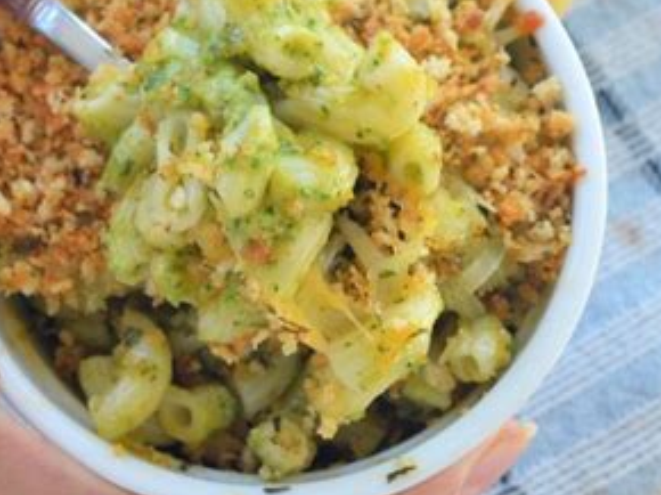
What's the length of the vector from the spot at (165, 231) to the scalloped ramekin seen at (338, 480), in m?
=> approx. 0.06 m
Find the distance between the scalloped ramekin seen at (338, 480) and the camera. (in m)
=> approx. 0.41 m
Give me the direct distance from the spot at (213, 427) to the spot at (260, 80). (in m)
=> approx. 0.06 m
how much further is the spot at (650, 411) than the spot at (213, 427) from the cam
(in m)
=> approx. 0.09 m
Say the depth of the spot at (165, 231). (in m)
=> approx. 0.39 m
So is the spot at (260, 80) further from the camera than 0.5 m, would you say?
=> no
